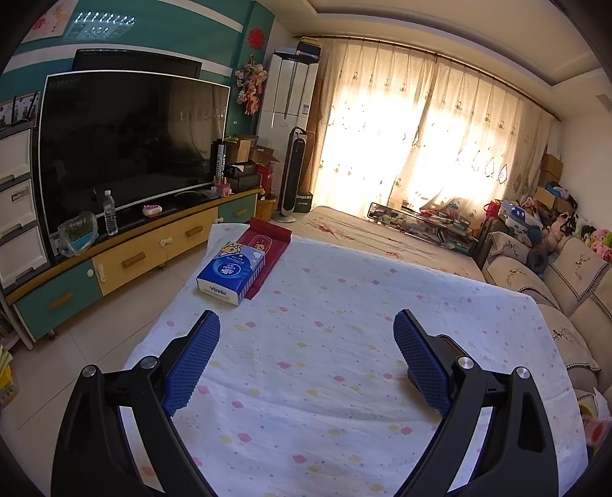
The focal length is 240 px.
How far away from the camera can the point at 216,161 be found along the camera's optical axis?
1.782 metres

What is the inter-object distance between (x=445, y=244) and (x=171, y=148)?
2.573 metres

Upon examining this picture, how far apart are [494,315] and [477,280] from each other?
1770 millimetres

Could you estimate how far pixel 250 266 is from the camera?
0.861 feet

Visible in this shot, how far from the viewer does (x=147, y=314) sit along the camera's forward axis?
3.356 feet

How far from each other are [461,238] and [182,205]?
2.600 m

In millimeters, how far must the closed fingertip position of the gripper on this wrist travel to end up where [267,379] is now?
88

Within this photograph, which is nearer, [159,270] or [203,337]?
[203,337]

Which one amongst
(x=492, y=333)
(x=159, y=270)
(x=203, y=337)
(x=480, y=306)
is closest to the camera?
(x=203, y=337)

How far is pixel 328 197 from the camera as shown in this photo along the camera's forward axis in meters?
2.826

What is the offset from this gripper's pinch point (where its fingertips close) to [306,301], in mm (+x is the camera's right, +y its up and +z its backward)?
(3, -22, -138)

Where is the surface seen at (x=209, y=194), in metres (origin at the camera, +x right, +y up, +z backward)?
(-0.704, 0.431, -1.623)

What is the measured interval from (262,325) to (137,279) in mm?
1403

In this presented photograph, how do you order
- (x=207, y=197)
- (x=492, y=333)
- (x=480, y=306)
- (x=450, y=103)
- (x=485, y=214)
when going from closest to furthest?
1. (x=492, y=333)
2. (x=480, y=306)
3. (x=207, y=197)
4. (x=450, y=103)
5. (x=485, y=214)

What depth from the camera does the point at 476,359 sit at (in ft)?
0.686

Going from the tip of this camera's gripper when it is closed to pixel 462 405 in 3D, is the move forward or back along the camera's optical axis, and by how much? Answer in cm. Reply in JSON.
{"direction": "back", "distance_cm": 8.5}

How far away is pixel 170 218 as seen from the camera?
1245 mm

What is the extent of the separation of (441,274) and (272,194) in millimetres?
2186

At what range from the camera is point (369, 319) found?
259 mm

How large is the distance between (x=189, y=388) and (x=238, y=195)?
1.856 meters

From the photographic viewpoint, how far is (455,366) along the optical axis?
61 millimetres

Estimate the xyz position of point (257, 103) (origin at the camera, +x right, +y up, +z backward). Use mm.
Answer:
(-463, 1484, -1988)

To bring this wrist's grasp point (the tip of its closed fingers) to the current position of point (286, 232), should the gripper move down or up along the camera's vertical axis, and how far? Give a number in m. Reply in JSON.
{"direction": "up", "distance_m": 0.063}

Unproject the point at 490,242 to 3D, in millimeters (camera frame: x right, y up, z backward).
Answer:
(1795, 93, -1749)

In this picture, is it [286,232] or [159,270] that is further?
[159,270]

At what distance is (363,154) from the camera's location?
8.170 ft

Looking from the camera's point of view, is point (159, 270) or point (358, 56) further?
point (358, 56)
